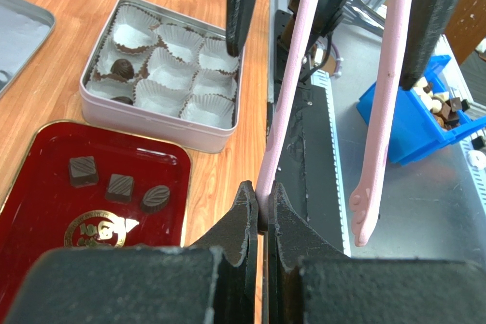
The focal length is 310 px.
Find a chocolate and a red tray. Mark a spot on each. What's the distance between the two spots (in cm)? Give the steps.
Chocolate: at (81, 165), depth ≈ 33.0 cm
Red tray: at (50, 209), depth ≈ 31.3 cm
Offset across the image ≈ 4.9 cm
Depth offset = 33.0 − 31.3 = 1.7 cm
Distance = √(offset across the image² + depth offset²) = √(4.9² + 1.7²) = 5.2 cm
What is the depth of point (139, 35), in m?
0.457
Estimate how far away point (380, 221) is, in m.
0.481
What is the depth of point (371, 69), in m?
0.684
